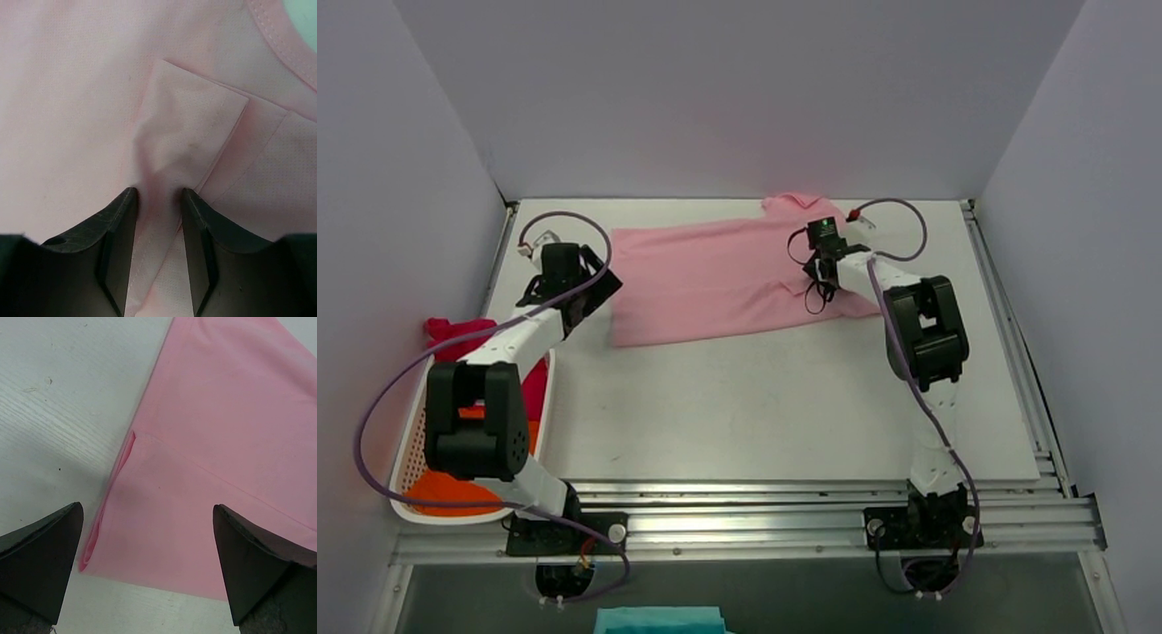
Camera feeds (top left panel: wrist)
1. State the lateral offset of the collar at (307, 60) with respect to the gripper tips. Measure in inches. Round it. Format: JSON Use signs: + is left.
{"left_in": -3}
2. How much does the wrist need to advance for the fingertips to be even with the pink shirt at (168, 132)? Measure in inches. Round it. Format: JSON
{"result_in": 1}
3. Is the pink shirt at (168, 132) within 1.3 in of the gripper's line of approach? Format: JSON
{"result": true}
